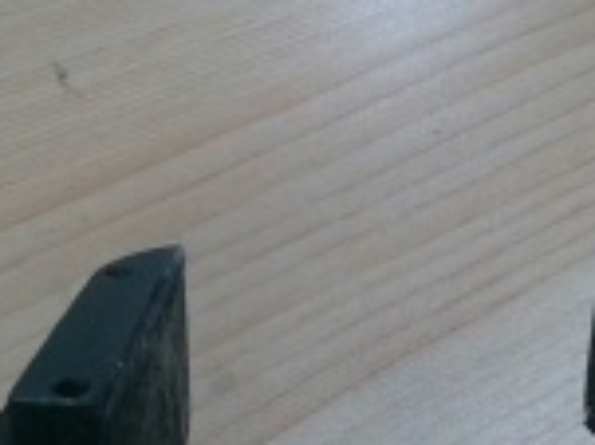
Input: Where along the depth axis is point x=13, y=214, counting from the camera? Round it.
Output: It's about 20 cm away.
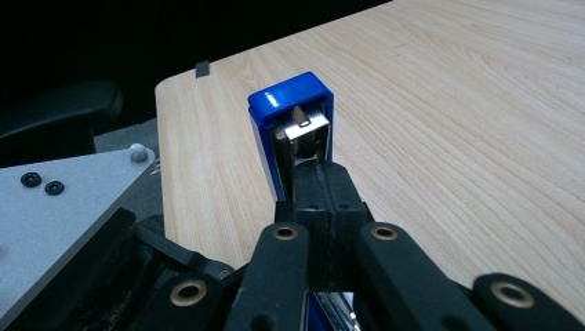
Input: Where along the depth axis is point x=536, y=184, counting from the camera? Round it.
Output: It's about 20 cm away.
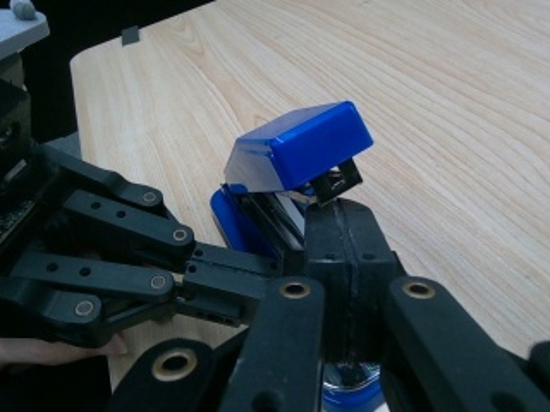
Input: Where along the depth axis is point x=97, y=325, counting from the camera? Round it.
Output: It's about 12 cm away.
